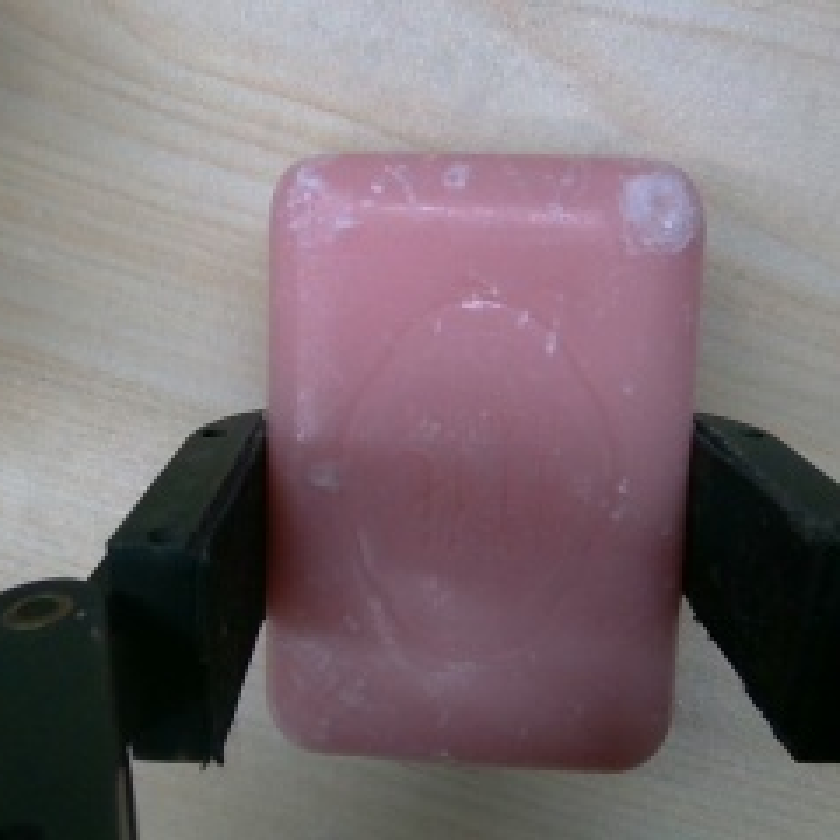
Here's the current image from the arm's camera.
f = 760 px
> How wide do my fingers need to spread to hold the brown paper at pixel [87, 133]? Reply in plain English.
I don't see any brown paper in this image.
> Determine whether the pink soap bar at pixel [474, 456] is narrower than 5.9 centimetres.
yes
